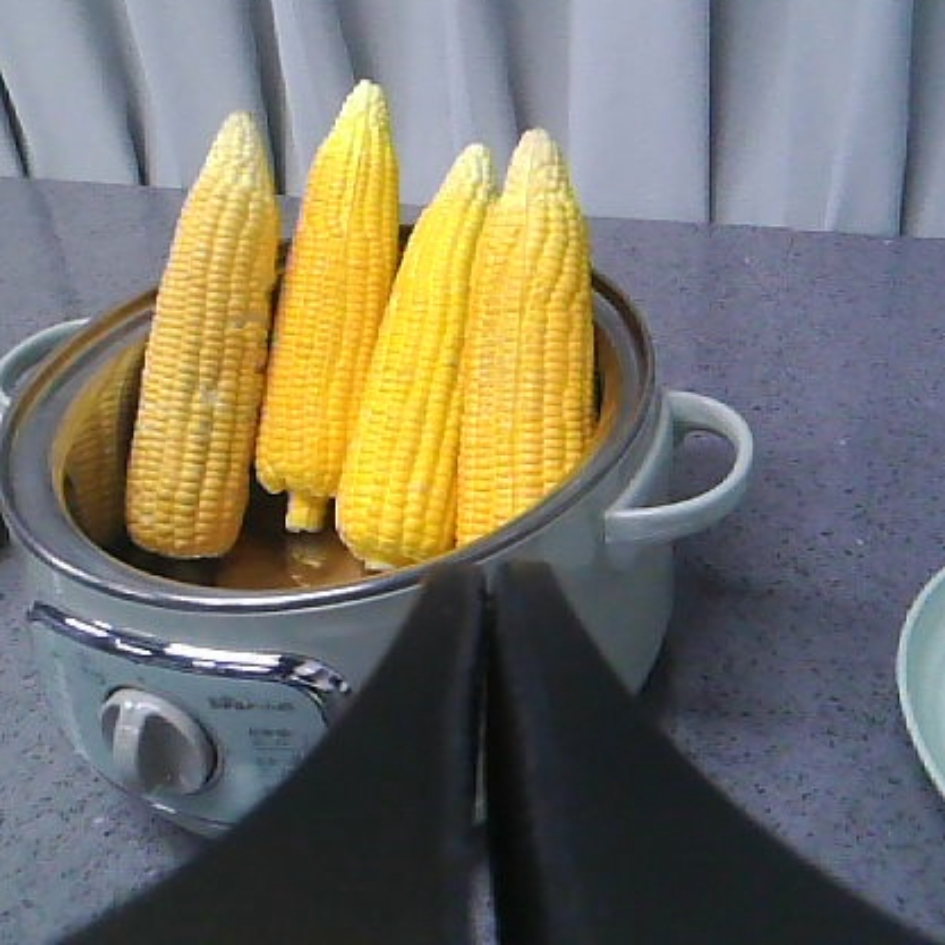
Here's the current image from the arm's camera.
Q1. From the corn, which vertical direction in the image leads to the electric pot @ (196, 678)? Say up or down.
A1. down

Q2. Is the corn located left or right of the gripper in the camera view?
A2. left

Q3. Which direction, right or left, takes the gripper farther from the electric pot @ (196, 678)?
A3. right

Q4. Does moving the gripper forward 11 in result in the fingertips stopping short of the electric pot @ (196, 678)?
A4. No.

